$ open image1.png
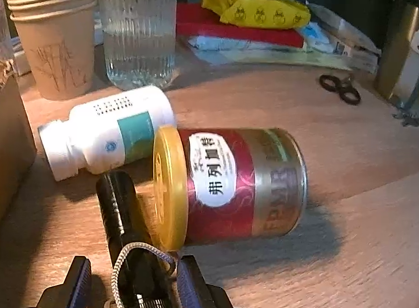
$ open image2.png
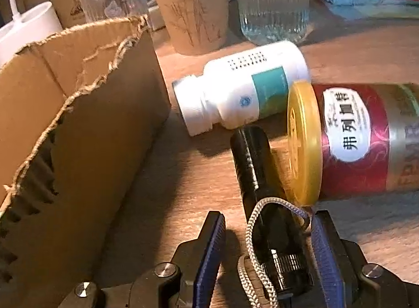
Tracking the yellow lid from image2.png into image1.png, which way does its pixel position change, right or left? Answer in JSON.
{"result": "left"}
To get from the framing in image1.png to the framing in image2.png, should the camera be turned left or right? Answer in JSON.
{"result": "left"}
